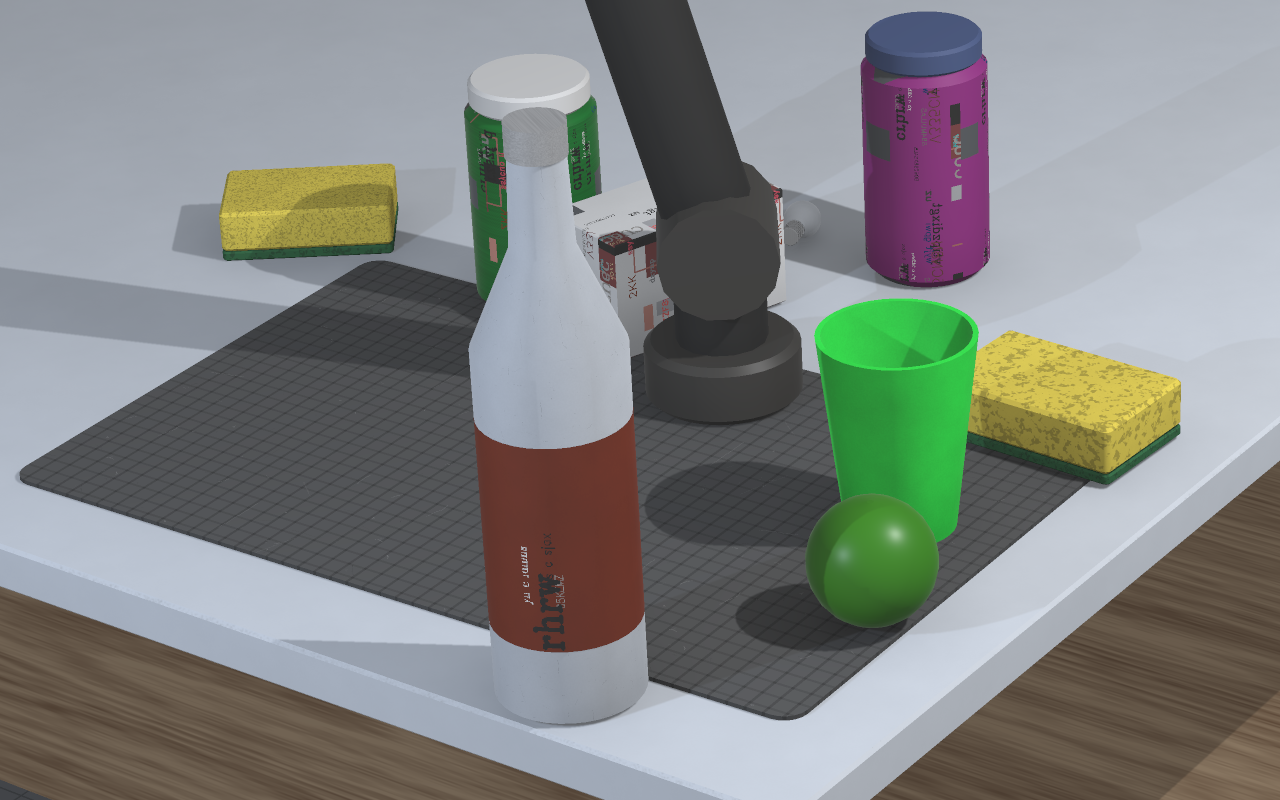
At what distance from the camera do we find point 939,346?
2.193 m

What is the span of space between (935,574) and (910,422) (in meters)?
0.088

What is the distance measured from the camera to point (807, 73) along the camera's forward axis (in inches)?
108.87

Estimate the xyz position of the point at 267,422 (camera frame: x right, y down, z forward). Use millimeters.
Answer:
(-207, 13, 2347)

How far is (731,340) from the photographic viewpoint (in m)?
2.310

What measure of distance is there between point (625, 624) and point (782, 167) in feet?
2.151

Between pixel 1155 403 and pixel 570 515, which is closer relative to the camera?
pixel 570 515

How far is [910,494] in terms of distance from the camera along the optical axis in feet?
7.098

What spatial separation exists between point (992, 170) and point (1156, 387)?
38.2 cm

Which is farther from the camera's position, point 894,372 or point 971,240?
point 971,240

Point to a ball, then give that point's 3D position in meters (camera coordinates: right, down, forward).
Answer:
(872, 560), at (0.114, 0.079, 2.071)

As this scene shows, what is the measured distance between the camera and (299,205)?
2.539 meters

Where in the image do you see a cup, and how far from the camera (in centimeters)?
[900, 401], 213.2 centimeters

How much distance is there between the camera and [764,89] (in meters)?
2.745

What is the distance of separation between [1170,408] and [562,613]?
417 millimetres

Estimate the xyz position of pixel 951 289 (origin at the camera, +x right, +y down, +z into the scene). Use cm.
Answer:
(18.2, -6.4, 246.2)

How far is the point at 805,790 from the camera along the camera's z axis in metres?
1.984

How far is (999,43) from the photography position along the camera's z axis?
2.795 meters

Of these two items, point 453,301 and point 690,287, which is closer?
point 690,287
